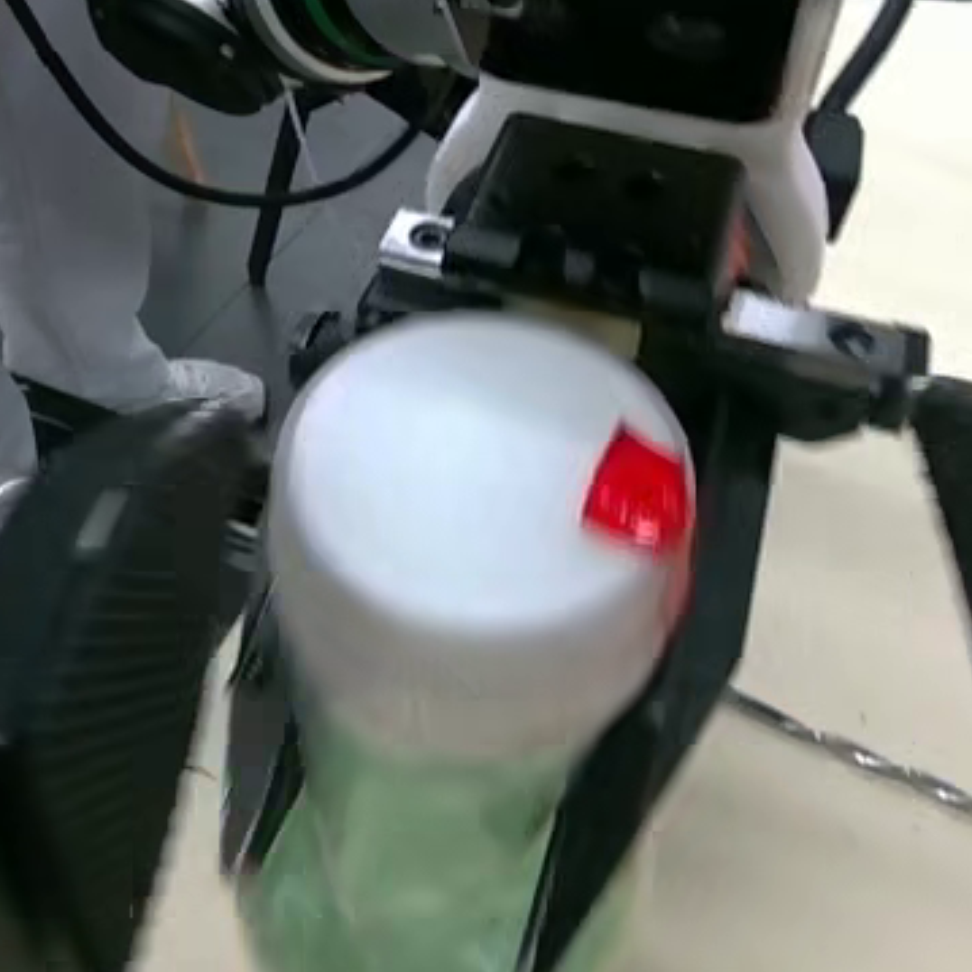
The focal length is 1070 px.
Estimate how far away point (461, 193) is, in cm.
15.0
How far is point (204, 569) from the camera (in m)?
0.082
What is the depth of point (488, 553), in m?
0.090
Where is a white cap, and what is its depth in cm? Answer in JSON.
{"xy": [464, 624], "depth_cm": 8.6}
